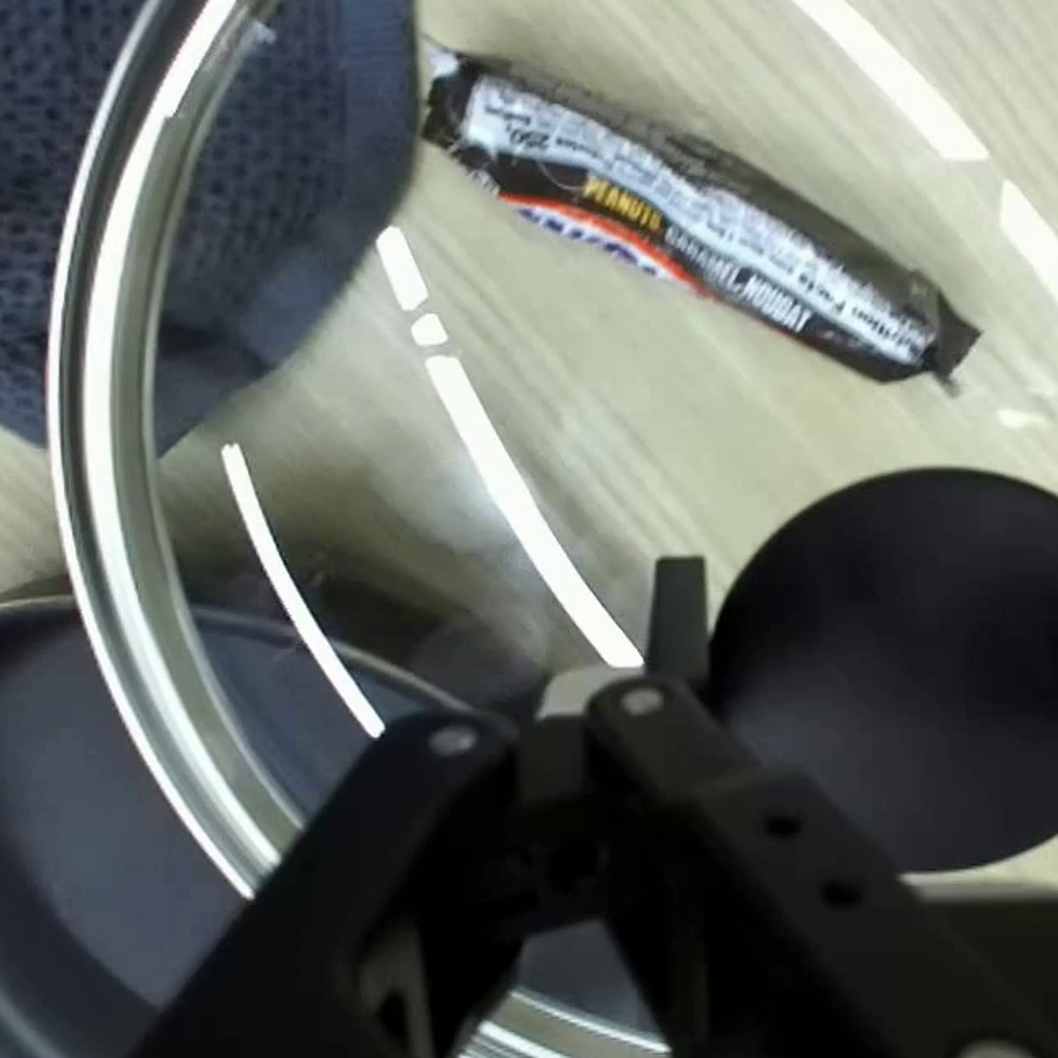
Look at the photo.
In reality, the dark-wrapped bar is 31 millimetres wide.
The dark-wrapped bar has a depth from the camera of 267 millimetres.
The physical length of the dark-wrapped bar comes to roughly 137 millimetres.
